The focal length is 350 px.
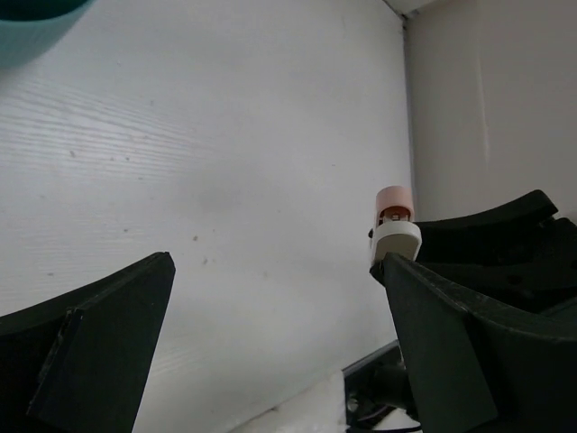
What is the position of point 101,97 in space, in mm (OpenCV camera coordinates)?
(-159, -103, 292)

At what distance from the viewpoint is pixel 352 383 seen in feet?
1.785

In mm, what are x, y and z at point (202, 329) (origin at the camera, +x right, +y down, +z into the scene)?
(-89, 109, 354)

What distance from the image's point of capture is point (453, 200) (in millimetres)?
789

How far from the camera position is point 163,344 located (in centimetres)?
32.2

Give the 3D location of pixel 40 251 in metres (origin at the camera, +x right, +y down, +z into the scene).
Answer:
(-0.182, 0.021, 0.254)

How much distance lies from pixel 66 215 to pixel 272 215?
0.228 metres

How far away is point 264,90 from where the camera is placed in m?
0.442

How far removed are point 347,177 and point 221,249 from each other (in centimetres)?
28.1

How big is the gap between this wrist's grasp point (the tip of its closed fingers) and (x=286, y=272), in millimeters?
308

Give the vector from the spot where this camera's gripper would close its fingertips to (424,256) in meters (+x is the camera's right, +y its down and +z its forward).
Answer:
(0.103, 0.009, 0.106)

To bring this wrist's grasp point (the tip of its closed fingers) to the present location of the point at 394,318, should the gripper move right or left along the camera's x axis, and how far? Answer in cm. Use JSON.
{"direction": "right", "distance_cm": 4.7}

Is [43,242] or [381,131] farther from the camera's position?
[381,131]

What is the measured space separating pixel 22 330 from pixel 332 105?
543 mm

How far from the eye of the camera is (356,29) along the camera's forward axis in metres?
0.634

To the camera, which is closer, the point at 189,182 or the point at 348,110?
the point at 189,182

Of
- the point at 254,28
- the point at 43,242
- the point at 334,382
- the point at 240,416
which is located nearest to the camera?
the point at 43,242

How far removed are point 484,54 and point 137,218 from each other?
2.558ft

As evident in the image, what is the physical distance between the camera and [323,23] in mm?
553

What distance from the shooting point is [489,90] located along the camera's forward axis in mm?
735

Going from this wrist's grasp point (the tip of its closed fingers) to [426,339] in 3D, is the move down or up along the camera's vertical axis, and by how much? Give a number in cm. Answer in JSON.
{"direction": "down", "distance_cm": 1.9}

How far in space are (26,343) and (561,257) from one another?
245 mm

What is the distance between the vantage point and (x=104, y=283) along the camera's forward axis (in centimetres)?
10.5

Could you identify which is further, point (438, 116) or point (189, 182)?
point (438, 116)

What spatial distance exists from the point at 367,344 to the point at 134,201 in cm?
45.3

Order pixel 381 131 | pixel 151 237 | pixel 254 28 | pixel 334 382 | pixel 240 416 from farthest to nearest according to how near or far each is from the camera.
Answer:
1. pixel 381 131
2. pixel 334 382
3. pixel 254 28
4. pixel 240 416
5. pixel 151 237

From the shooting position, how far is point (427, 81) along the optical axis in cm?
82.5
